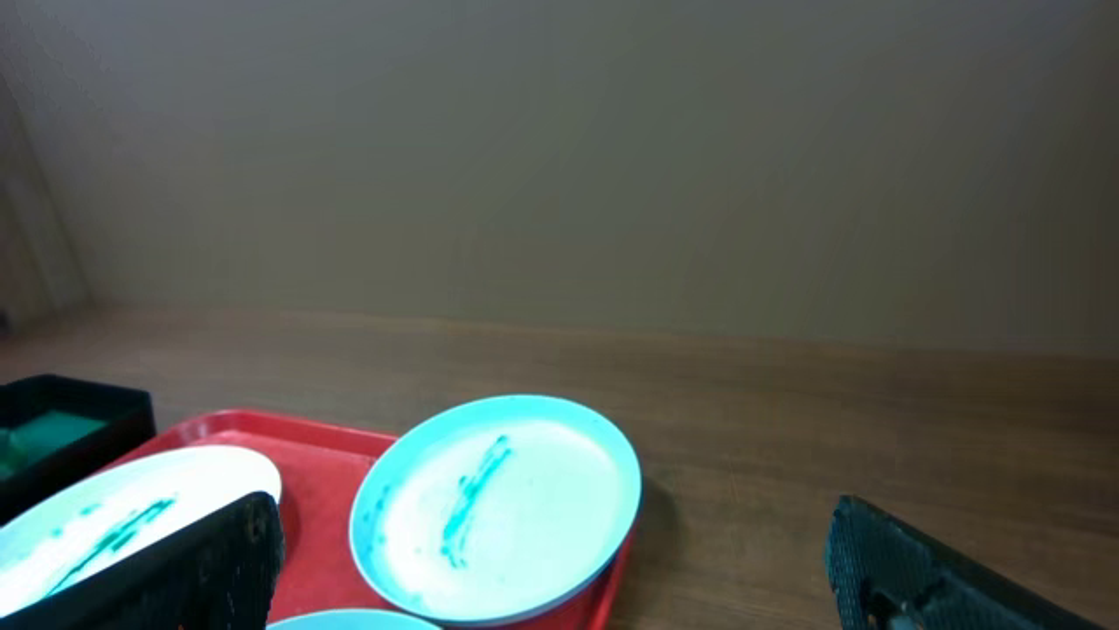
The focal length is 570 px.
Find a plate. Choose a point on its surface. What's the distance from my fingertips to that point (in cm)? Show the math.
Where the fingertips would meet: at (553, 521), depth ≈ 9.5 cm
Plate: at (495, 504), depth ≈ 36.9 cm
Ahead = object depth − fingertip depth = 36.9 − 9.5 = 27.4 cm
Right of the fingertips ≈ -3.8 cm
Down from the fingertips ≈ 9.0 cm
Distance = √(ahead² + right² + down²) = √(27.4² + (-3.8)² + 9.0²) = 29.1 cm
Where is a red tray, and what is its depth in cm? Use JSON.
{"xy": [324, 455], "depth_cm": 45.4}
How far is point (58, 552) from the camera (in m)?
0.37
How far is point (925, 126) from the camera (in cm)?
49.4
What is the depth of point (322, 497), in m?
0.41
